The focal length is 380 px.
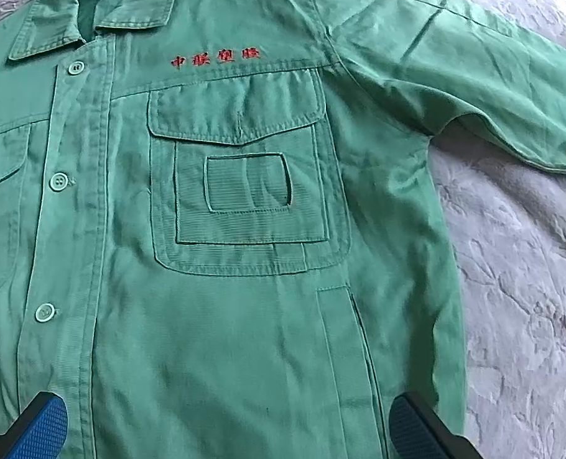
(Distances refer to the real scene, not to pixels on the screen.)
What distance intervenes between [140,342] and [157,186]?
0.364 feet

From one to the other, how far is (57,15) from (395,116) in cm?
34.8

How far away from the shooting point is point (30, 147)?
0.27 m

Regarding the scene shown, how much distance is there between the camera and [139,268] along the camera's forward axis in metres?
0.23

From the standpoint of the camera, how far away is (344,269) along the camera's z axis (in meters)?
0.24

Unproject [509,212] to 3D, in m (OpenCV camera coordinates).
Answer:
(0.178, -0.020, 0.264)

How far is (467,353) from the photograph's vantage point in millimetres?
227

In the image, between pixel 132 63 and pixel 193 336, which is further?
pixel 132 63

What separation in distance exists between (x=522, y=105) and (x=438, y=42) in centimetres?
9.1

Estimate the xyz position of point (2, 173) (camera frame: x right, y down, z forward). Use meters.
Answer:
(-0.236, -0.058, 0.265)

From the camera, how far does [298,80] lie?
28.6 cm

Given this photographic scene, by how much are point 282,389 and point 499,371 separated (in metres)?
0.15

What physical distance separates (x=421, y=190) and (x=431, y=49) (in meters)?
0.14

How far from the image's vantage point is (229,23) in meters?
0.30

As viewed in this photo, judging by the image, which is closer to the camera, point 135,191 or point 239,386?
point 239,386

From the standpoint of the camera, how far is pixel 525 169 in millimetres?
269

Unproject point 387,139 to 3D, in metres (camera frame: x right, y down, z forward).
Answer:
(0.077, -0.067, 0.272)

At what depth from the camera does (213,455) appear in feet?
0.61

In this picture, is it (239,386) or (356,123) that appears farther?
(356,123)

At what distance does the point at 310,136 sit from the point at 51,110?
8.69 inches

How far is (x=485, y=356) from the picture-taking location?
0.741ft
